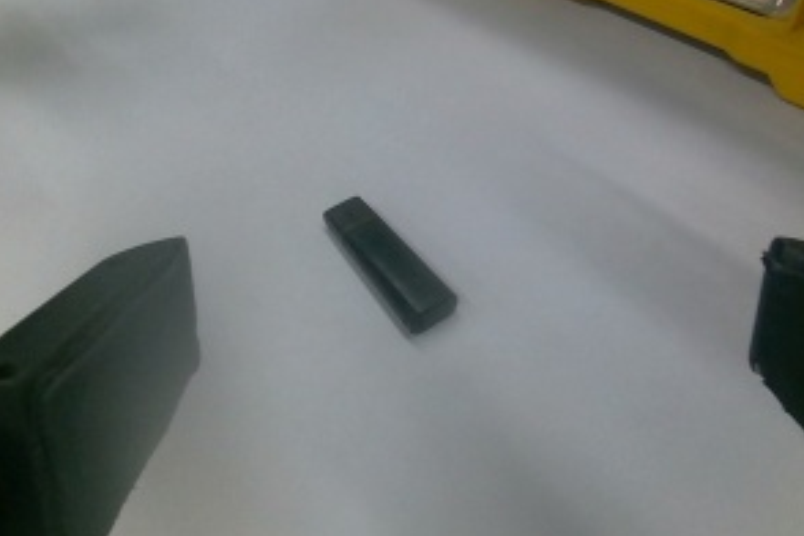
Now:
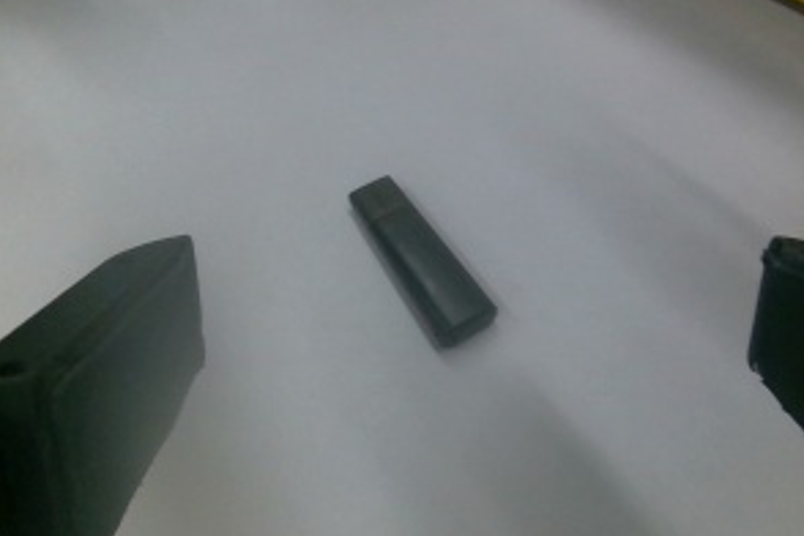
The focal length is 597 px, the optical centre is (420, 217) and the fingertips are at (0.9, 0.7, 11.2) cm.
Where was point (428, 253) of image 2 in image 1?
[396, 257]
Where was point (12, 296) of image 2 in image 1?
[12, 317]
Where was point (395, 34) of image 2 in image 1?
[358, 81]
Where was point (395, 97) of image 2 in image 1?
[360, 132]
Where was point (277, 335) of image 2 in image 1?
[263, 334]
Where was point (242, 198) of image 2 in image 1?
[225, 221]
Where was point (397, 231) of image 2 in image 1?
[368, 240]
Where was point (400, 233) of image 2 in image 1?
[370, 242]
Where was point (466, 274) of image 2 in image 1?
[429, 272]
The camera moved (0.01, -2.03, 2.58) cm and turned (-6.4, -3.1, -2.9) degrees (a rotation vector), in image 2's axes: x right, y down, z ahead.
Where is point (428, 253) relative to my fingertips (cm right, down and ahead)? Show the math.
In image 1: (396, 257)
Lens distortion: small
Corrected for the turn = (396, 257) rotated by (6.4, 3.1, 2.9) degrees = (428, 190)
Parallax in y = 190 - 253 = -63 px
Pixels from centre = 190 - 217 = -27 px
Depth = (focal length * move down - pixels from centre * move ahead) / parallax = (597 * (-2.03) - (-27) * 2.58) / (-63) = (-1211.91 - (-69.66)) / (-63) = -1142.25 / (-63) = 18.1 cm
Right of the camera = (x - centre x) * depth / focal length = (428 - 420) * 18.1 / 597 = 0.2 cm
Down from the camera = (y - centre y) * depth / focal length = (253 - 217) * 18.1 / 597 = 1.1 cm
From the fingertips = (right, down, depth) - fingertips = (0.2, 1.1, 18.1) - (0.9, 0.7, 11.2) = (-0.7, 0.4, 6.9) cm
Between the fingers? no
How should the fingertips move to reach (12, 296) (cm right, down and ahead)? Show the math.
In image 1: (12, 317)
Lens distortion: small
Corrected for the turn = (12, 317) rotated by (6.4, 3.1, 2.9) degrees = (59, 228)
Parallax in y = 228 - 296 = -68 px
Pixels from centre = 228 - 217 = 11 px
Depth = (focal length * move down - pixels from centre * move ahead) / parallax = (597 * (-2.03) - 11 * 2.58) / (-68) = (-1211.91 - 28.38) / (-68) = -1240.29 / (-68) = 18.2 cm
Right of the camera ~ -12.6 cm
Down from the camera ~ 2.4 cm
From the fingertips = (right, down, depth) - fingertips = (-12.6, 2.4, 18.2) - (0.9, 0.7, 11.2) = (-13.5, 1.7, 7.0) cm
Between the fingers? no
